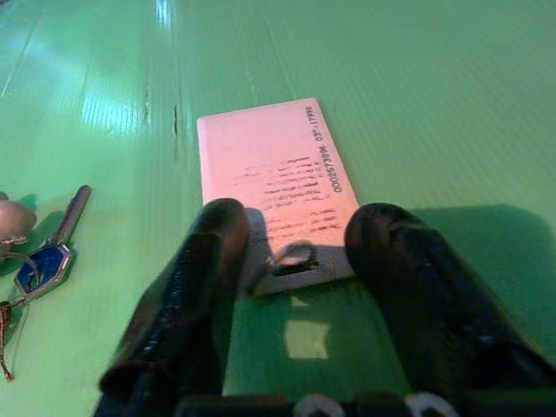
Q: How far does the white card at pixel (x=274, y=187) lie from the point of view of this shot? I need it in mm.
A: Approximately 120 mm.
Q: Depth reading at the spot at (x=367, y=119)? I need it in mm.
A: 130 mm.
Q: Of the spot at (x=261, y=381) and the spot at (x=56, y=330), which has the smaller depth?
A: The spot at (x=261, y=381) is closer.
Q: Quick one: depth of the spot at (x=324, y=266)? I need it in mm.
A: It's about 101 mm away.
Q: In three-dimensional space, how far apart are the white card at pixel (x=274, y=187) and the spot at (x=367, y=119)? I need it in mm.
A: About 45 mm.
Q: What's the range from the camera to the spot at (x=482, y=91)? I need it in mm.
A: The camera is 127 mm from the spot at (x=482, y=91).
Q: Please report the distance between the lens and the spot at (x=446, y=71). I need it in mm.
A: 135 mm from the camera.
